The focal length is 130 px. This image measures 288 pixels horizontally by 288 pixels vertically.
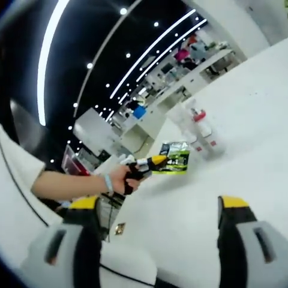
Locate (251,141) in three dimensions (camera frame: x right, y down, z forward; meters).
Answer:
(0.273, -0.006, 0.234)

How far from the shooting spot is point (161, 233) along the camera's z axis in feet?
0.897

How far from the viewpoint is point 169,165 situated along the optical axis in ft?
1.237

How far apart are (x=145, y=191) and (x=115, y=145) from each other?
4228 mm

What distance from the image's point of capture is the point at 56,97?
253.2 centimetres

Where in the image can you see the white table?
[278, 120]

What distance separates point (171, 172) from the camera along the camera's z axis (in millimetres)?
366

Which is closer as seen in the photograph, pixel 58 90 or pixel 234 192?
pixel 234 192

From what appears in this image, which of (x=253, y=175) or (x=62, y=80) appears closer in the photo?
(x=253, y=175)

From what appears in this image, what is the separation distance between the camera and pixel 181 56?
376.8cm

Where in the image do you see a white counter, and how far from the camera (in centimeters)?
[164, 108], 280.6 centimeters

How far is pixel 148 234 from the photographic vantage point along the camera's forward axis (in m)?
0.306

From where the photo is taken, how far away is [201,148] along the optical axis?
13.02 inches

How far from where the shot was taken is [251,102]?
30.7 cm

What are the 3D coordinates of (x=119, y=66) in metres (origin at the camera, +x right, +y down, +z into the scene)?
(-0.990, -2.794, 3.916)

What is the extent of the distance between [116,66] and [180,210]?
469.4cm

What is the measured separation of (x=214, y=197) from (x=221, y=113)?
0.376 meters

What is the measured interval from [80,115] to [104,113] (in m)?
1.062

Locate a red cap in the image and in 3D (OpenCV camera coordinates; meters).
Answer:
(198,116), at (0.143, -0.072, 0.302)

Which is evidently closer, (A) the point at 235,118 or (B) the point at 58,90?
(A) the point at 235,118
